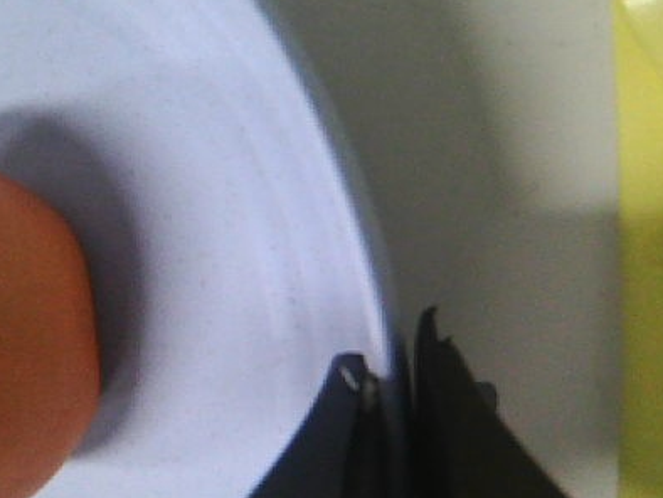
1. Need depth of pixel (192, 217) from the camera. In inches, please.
About 6.2 inches.
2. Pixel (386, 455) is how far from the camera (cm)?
Estimated at 9.3 centimeters.
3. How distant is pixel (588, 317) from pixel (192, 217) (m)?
Looks like 0.074 meters.
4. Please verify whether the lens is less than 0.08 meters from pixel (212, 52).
no
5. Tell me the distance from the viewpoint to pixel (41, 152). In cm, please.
The camera is 17.6 centimeters from pixel (41, 152).
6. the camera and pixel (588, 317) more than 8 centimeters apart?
yes
